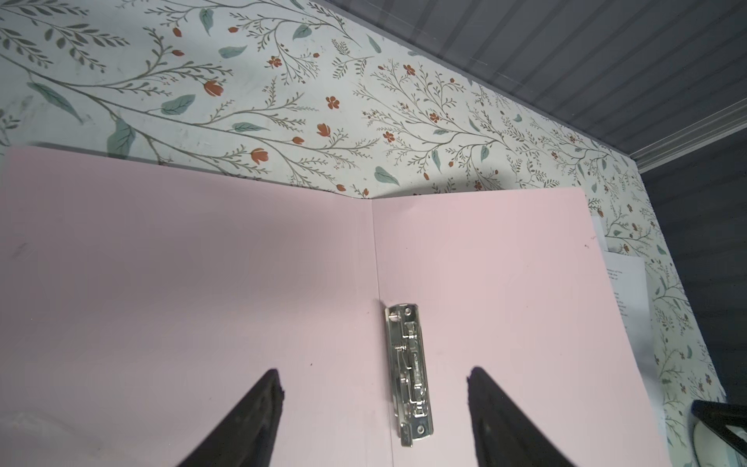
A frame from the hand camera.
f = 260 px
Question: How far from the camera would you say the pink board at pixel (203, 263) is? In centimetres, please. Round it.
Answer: It's 20 cm away.

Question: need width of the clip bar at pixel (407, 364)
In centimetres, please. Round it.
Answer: Just about 3 cm.

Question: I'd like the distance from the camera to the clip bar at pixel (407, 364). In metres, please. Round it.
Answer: It's roughly 0.22 m from the lens.

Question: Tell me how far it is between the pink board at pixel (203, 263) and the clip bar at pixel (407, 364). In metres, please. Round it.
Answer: That's roughly 0.18 m.

